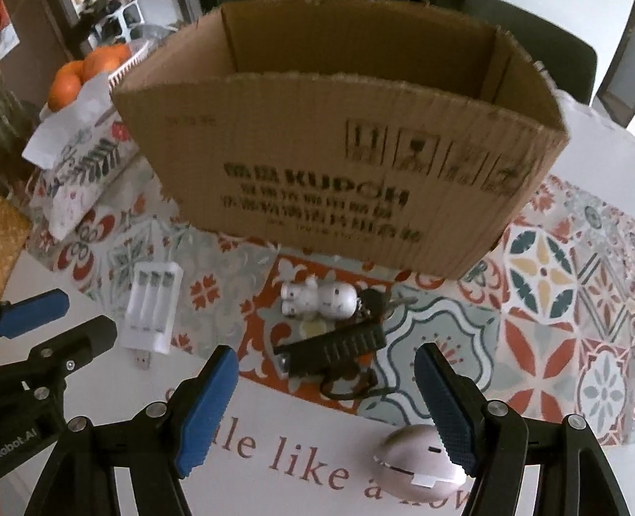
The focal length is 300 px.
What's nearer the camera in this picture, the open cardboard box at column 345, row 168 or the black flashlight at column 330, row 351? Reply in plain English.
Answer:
Between the open cardboard box at column 345, row 168 and the black flashlight at column 330, row 351, the one closer to the camera is the open cardboard box.
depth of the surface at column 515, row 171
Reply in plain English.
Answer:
The distance between the lens and the surface at column 515, row 171 is 10.4 cm.
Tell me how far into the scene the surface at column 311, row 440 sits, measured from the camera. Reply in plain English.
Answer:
The distance from the camera to the surface at column 311, row 440 is 17.2 cm.
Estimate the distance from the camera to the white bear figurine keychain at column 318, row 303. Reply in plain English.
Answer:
From where the picture was taken, the white bear figurine keychain at column 318, row 303 is about 19.5 cm away.
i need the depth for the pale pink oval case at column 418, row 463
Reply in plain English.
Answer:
In this image, the depth of the pale pink oval case at column 418, row 463 is roughly 13.6 cm.
